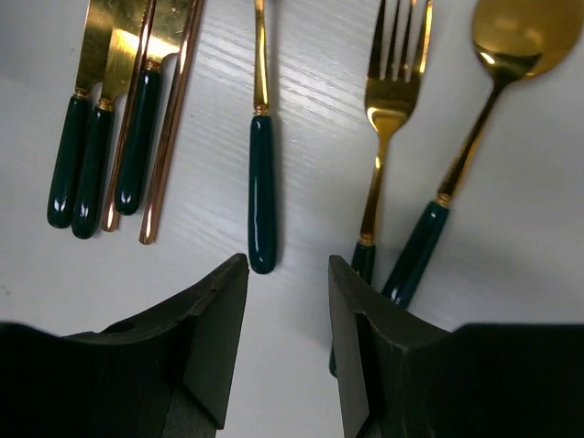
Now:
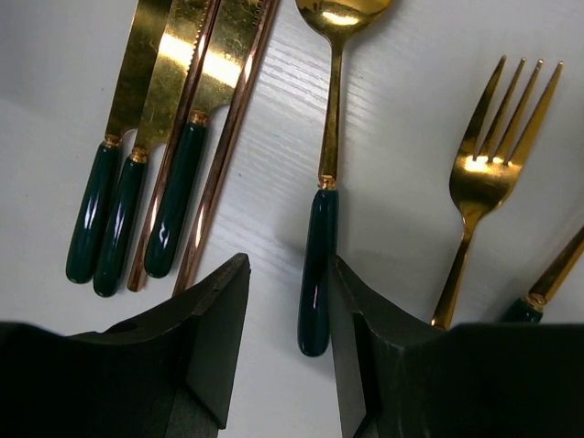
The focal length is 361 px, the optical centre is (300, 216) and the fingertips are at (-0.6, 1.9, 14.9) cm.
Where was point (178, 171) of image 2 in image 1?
[138, 114]
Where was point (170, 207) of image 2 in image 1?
[133, 148]
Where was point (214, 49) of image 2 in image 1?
[161, 5]
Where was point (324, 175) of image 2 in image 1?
[258, 104]
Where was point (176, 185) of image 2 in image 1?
[137, 127]
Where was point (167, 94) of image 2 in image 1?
[125, 48]
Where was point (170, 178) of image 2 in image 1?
[132, 121]
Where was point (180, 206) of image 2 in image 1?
[142, 149]
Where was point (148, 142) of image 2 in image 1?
[113, 92]
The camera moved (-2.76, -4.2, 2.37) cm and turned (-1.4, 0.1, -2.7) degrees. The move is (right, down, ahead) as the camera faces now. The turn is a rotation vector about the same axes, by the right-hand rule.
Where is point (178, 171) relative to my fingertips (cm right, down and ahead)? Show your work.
Match in image 1: (138, 114)
Lens distortion: small
Without the rotation = (138, 114) rotated by (1.4, -0.1, 2.7) degrees = (141, 97)
Parallax in y = 97 - 171 = -74 px
Pixels from centre = 97 - 216 = -119 px
Depth = (focal length * move down - pixels from centre * move ahead) / parallax = (361 * (-4.2) - (-119) * 2.37) / (-74) = (-1516.2 - (-282.03)) / (-74) = -1234.17 / (-74) = 16.7 cm
Right of the camera = (x - centre x) * depth / focal length = (178 - 300) * 16.7 / 361 = -5.6 cm
Down from the camera = (y - centre y) * depth / focal length = (171 - 216) * 16.7 / 361 = -2.1 cm
From the fingertips = (right, down, depth) - fingertips = (-5.6, -2.1, 16.7) - (-0.6, 1.9, 14.9) = (-5.0, -4.0, 1.8) cm
Is that point where the fingertips would close? no
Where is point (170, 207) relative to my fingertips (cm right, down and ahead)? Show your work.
Match in image 1: (133, 148)
Lens distortion: small
Without the rotation = (133, 148) rotated by (1.4, -0.1, 2.7) degrees = (135, 131)
Parallax in y = 131 - 207 = -76 px
Pixels from centre = 131 - 216 = -85 px
Depth = (focal length * move down - pixels from centre * move ahead) / parallax = (361 * (-4.2) - (-85) * 2.37) / (-76) = (-1516.2 - (-201.45)) / (-76) = -1314.75 / (-76) = 17.3 cm
Right of the camera = (x - centre x) * depth / focal length = (170 - 300) * 17.3 / 361 = -6.2 cm
Down from the camera = (y - centre y) * depth / focal length = (207 - 216) * 17.3 / 361 = -0.4 cm
From the fingertips = (right, down, depth) - fingertips = (-6.2, -0.4, 17.3) - (-0.6, 1.9, 14.9) = (-5.6, -2.3, 2.4) cm
Is that point where the fingertips would close? no
